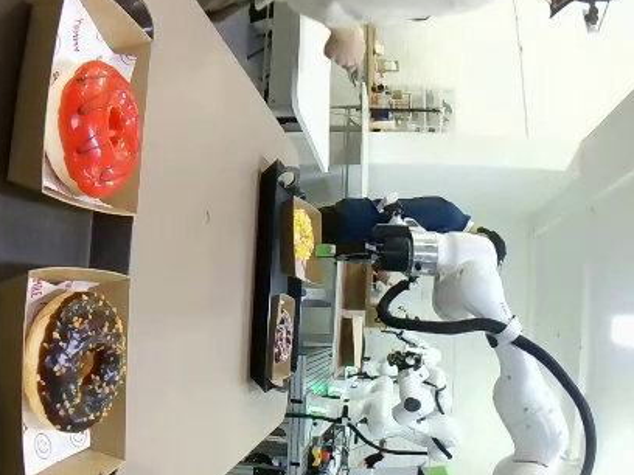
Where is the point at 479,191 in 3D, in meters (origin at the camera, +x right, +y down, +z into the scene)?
(1.338, -0.394, 4.529)

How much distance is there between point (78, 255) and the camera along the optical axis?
39.0 cm

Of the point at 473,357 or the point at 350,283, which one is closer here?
the point at 350,283

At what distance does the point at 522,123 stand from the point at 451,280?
379.5cm

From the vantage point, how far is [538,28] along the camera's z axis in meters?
4.459

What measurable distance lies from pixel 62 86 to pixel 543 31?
4.943 m

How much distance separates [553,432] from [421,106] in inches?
160.68

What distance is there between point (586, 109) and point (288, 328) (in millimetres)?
4128

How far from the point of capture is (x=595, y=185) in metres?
3.788

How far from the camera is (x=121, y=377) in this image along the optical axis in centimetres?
38.6

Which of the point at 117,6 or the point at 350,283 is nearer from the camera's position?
the point at 117,6

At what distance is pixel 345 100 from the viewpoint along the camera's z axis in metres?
4.572

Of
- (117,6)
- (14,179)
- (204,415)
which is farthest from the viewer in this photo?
(204,415)

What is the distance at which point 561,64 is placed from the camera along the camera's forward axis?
4.349 m

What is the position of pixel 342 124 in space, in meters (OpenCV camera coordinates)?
(0.213, -0.917, 4.527)

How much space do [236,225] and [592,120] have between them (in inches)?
166.62

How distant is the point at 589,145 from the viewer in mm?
3922

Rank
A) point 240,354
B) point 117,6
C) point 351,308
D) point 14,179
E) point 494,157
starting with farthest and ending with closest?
point 494,157, point 351,308, point 240,354, point 117,6, point 14,179

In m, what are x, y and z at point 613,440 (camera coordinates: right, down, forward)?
(1.938, 1.246, 3.134)

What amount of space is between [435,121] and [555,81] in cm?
109.7

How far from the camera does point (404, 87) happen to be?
4729mm

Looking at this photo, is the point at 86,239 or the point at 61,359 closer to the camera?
the point at 61,359

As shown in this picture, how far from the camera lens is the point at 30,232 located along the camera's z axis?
1.110 ft
